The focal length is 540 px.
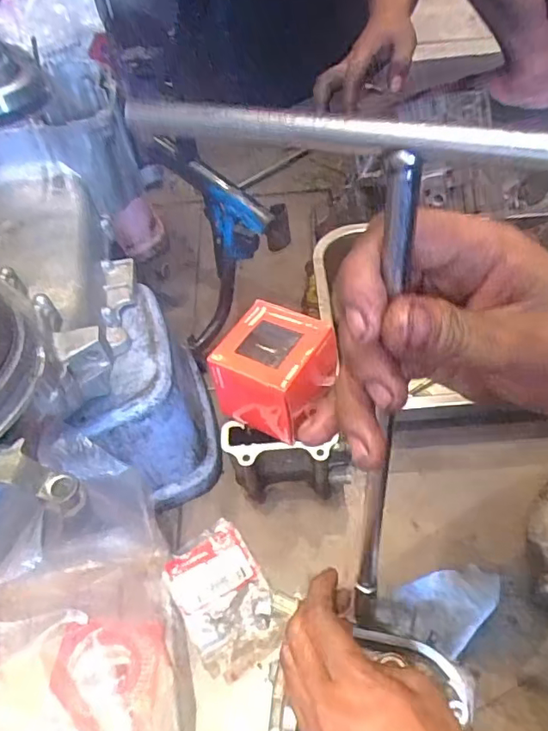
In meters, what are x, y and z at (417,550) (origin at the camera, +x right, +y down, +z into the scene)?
(0.130, 0.167, 0.488)

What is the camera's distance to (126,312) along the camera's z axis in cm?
50.6

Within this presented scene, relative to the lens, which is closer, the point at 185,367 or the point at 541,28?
the point at 185,367

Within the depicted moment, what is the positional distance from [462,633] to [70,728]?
28.3 centimetres

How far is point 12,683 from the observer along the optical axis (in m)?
0.339

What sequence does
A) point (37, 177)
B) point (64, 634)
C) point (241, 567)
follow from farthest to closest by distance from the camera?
point (37, 177)
point (241, 567)
point (64, 634)

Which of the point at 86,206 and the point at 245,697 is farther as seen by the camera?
the point at 86,206

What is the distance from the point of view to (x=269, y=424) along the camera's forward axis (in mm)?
472

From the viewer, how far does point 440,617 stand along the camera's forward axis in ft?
1.391

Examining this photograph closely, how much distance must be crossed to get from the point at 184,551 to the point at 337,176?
659 millimetres

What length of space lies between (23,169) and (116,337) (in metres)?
0.213

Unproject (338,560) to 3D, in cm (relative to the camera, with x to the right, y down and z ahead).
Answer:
(5.8, 17.6, 48.8)

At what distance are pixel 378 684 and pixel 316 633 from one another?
41 millimetres

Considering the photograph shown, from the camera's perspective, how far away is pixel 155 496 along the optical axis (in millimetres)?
507

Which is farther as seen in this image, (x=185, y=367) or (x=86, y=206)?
(x=185, y=367)

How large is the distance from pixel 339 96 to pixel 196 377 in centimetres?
44.1

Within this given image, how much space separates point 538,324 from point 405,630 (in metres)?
0.321

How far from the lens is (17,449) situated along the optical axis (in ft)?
1.025

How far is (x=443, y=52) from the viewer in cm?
127.7

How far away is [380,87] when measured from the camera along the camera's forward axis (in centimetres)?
74.6

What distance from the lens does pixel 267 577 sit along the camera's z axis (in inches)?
18.71

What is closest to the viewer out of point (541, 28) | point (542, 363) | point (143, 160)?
point (542, 363)

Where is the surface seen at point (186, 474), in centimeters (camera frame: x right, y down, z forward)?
(-8.3, 10.4, 51.5)
